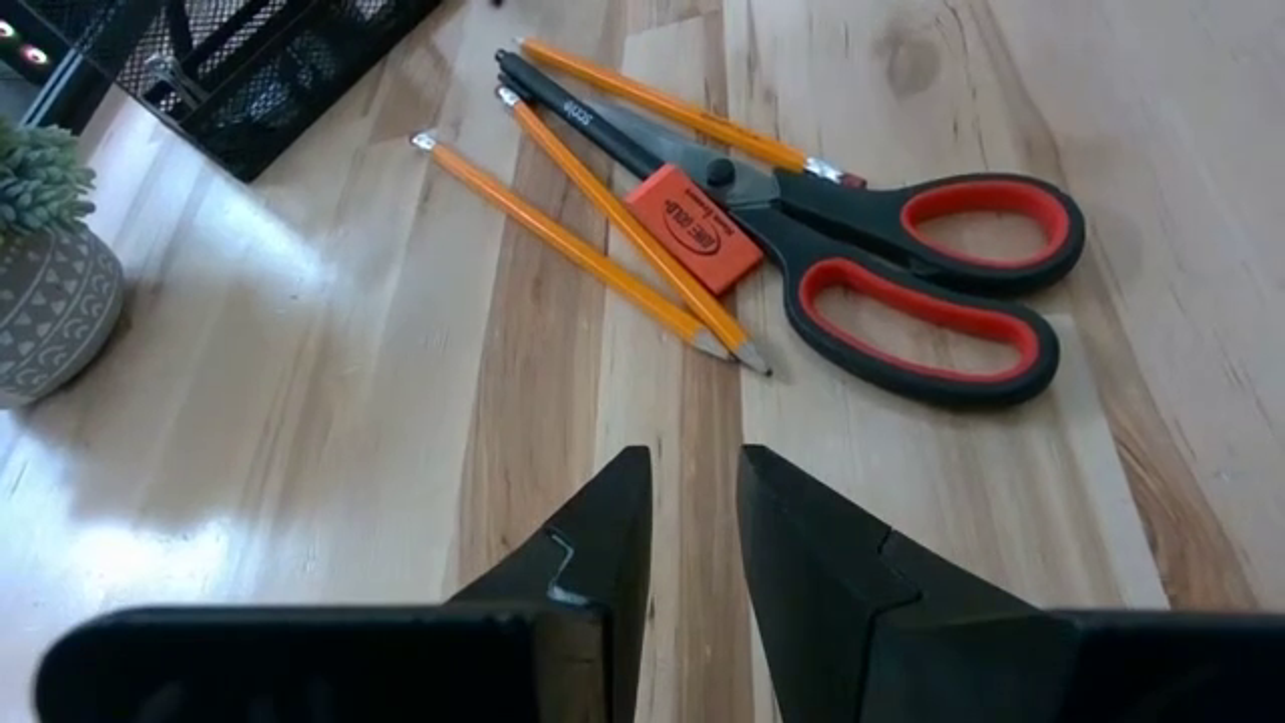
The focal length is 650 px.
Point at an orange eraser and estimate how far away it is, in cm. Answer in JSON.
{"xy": [689, 223], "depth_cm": 21.0}
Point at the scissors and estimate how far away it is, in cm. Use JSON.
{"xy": [836, 231], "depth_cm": 19.7}
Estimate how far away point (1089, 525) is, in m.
0.147
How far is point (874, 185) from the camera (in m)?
0.210
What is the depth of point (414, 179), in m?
0.283
